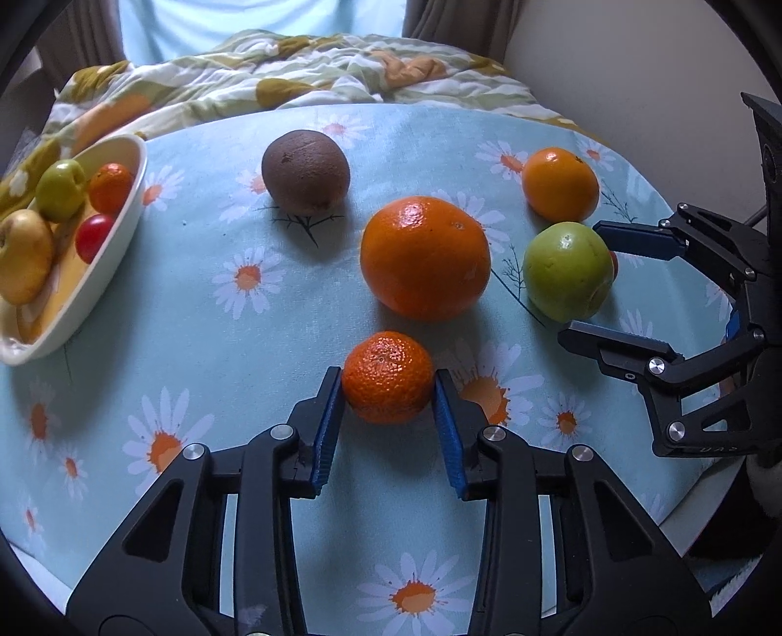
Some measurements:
Q: Does the small mandarin at pixel 387,386 stretch wider than 2 cm?
A: yes
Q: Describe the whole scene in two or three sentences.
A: A table with a light blue daisy-patterned cloth holds several orange fruits, a round brown item and a green apple-like fruit, with a pale dish of more fruit on the left. A black gripper in front holds a small orange fruit between its blue-lined fingers, and a second black gripper reaches in from the right around the green fruit. Behind the table are a rumpled patterned quilt, curtains and a plain wall.
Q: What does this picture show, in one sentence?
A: It shows two black robotic grippers handling fruit on a table covered with a blue daisy-print cloth, with a dish of fruit to the left and a rumpled quilt behind.
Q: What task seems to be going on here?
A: The grippers seem to be picking up fruit from the table, perhaps to put it in the dish.
